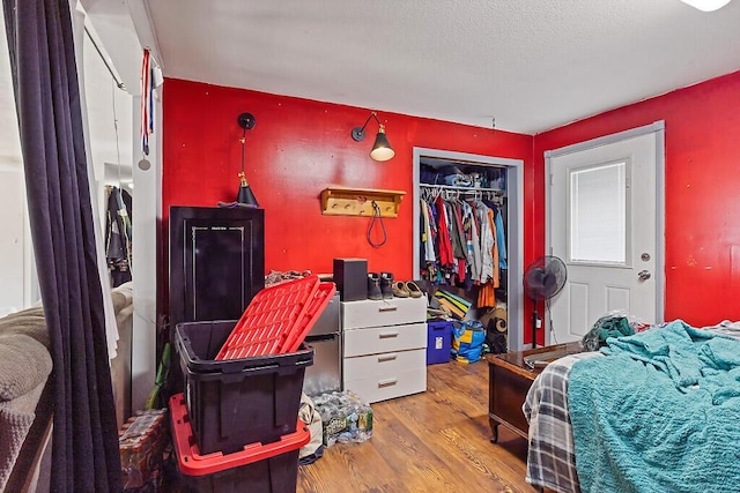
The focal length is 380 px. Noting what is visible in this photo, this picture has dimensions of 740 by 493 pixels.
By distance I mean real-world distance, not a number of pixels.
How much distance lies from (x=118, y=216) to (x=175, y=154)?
2.34 ft

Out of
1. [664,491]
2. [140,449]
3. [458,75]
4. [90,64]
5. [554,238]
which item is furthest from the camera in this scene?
[554,238]

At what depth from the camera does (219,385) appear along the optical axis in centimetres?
107

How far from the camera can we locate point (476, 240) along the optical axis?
3.74m

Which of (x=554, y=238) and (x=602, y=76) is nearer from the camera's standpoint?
(x=602, y=76)

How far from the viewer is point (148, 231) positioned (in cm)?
208

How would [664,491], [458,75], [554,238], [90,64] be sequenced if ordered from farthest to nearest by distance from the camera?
[554,238] → [458,75] → [90,64] → [664,491]

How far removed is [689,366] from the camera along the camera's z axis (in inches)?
58.7

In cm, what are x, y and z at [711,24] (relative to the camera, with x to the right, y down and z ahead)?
(176, -115, 194)

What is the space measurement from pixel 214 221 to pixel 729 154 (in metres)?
3.34

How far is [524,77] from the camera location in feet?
8.43

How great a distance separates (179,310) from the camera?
2.05m

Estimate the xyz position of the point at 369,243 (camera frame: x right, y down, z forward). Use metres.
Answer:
(0.00, -0.03, 3.22)

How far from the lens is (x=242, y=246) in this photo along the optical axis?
215 centimetres

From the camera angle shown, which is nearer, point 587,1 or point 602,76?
point 587,1

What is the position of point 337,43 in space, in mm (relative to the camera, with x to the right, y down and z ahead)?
(-187, -1152, 2133)

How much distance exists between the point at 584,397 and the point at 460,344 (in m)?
2.17

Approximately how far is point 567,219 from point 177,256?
3.28 m

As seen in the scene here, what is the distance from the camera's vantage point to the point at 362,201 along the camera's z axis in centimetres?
316

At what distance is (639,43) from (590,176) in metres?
1.42

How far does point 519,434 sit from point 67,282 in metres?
1.99

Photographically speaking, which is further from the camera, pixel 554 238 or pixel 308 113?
pixel 554 238

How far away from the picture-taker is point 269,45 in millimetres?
2174
